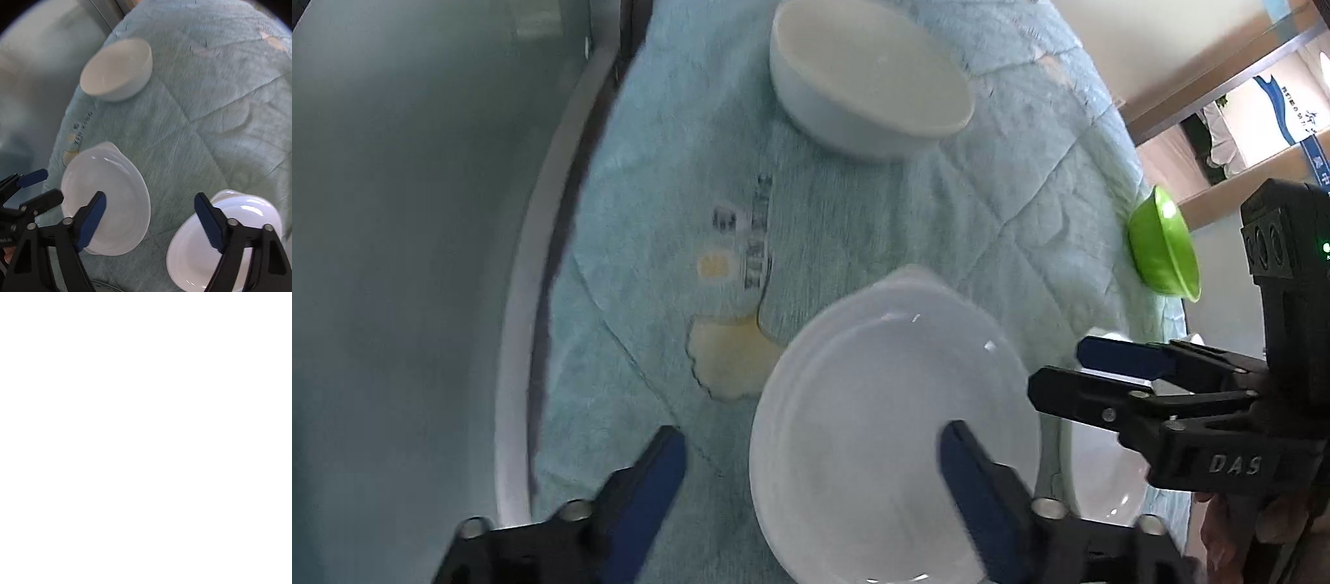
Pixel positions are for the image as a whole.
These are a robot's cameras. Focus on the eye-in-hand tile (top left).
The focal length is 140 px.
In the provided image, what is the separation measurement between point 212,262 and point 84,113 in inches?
10.38

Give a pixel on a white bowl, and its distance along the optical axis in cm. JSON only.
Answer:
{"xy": [117, 69], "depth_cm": 18.9}

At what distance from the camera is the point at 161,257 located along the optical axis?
121 mm

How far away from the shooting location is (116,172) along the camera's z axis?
156 mm

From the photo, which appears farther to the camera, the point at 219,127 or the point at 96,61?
the point at 96,61

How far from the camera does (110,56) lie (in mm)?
198

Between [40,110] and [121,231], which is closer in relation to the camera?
[121,231]

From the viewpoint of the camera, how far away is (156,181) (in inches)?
5.56

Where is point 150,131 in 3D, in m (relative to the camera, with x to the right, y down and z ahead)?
(0.005, -0.016, 0.154)

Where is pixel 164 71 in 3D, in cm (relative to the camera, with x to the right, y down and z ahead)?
(2.4, -10.0, 16.5)

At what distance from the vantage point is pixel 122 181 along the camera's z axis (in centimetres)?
15.2

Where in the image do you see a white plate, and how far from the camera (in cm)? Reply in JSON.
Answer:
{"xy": [115, 179], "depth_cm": 15.5}

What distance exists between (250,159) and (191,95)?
3.88 inches

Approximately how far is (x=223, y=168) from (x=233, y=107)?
71 millimetres

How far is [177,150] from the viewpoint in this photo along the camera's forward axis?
0.141 metres

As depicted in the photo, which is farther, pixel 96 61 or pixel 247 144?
pixel 96 61

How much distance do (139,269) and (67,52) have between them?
0.806 m

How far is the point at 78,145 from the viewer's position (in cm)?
18.2

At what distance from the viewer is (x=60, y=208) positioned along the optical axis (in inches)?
6.65
